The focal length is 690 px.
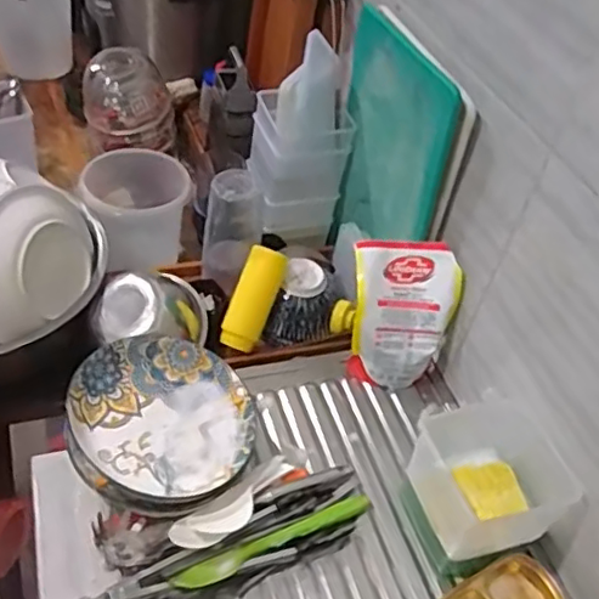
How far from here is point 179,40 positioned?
1.514 metres

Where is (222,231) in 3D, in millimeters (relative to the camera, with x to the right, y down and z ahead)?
(-117, -103, 1042)

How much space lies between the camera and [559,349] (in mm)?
807

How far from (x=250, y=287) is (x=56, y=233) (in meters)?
0.284

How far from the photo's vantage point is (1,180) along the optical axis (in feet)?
2.836

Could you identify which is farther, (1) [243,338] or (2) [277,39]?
(2) [277,39]

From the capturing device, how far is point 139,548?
76.3cm

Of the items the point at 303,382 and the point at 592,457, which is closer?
the point at 592,457

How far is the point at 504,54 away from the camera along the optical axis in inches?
31.84

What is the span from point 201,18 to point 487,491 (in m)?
1.121

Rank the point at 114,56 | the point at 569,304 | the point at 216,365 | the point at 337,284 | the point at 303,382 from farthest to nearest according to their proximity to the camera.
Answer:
the point at 114,56
the point at 337,284
the point at 303,382
the point at 216,365
the point at 569,304

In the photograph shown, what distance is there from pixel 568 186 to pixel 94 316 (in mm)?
607

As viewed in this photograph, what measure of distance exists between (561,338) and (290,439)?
1.186 ft

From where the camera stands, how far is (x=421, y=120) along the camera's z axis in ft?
2.984

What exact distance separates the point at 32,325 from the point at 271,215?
43.7cm

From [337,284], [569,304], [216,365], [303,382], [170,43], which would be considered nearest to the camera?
[569,304]

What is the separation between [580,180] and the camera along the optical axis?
0.743 meters

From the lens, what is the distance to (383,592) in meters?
0.808

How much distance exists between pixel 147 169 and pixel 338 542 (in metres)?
0.814

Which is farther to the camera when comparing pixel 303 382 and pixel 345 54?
pixel 345 54

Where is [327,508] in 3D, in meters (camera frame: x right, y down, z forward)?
(0.033, 0.251, 0.835)

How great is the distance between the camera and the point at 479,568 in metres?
0.800

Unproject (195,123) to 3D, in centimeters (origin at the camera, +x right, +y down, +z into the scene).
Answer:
(-22.9, -38.4, 148.9)
